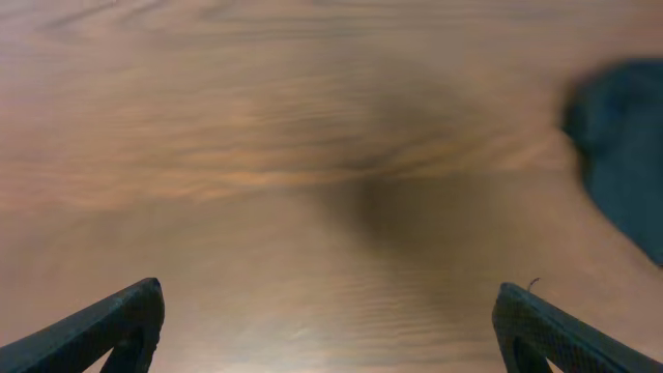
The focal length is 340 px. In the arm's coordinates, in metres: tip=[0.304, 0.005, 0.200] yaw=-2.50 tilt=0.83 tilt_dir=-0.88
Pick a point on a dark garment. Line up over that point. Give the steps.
Dark garment: pixel (613, 125)
Going straight down, the gripper lands at: (341, 321)
Error right in the picture ~ 0.281 m
Error up in the picture ~ 0.187 m
Picture right, in the arm's axes = (cos(yaw), sin(yaw)) = (cos(-2.50), sin(-2.50)) = (-0.801, -0.598)
Picture up, in the arm's axes = (-sin(yaw), cos(yaw)) = (0.598, -0.801)
Move = error right * picture right + error up * picture up = 0.281 * (-0.801, -0.598) + 0.187 * (0.598, -0.801) = (-0.113, -0.318) m
Target = tip + move = (0.304, 0.005) + (-0.113, -0.318) = (0.191, -0.313) m
Distance to move = sqrt((-0.113)**2 + (-0.318)**2) = 0.337 m
Lined up to begin with (within 0.02 m)? 0.337 >= 0.02, so no
